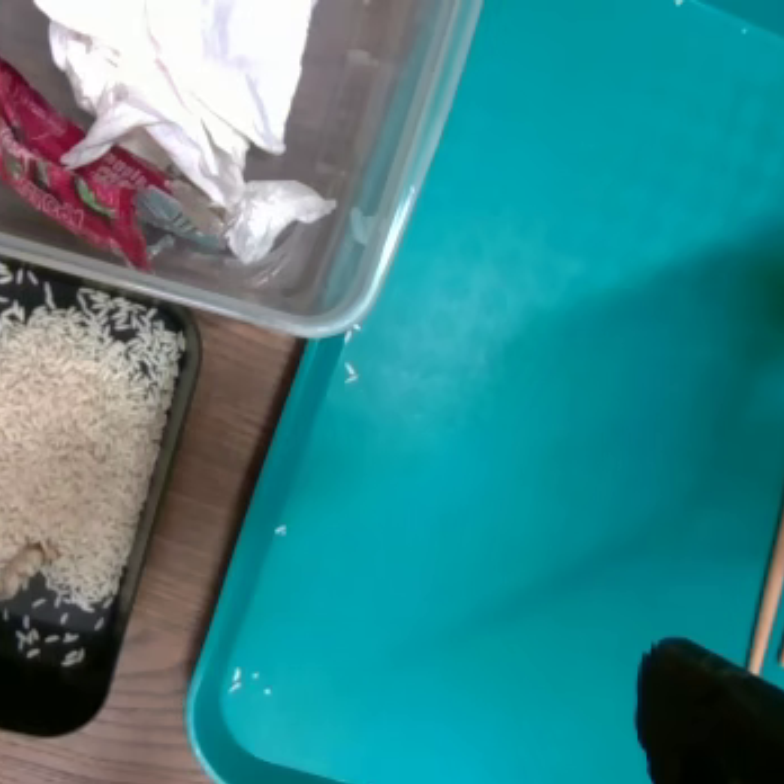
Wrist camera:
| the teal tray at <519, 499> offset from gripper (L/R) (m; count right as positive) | 0.102 |
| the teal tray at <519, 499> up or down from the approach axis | down |
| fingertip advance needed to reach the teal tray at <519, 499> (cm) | 21.1 |
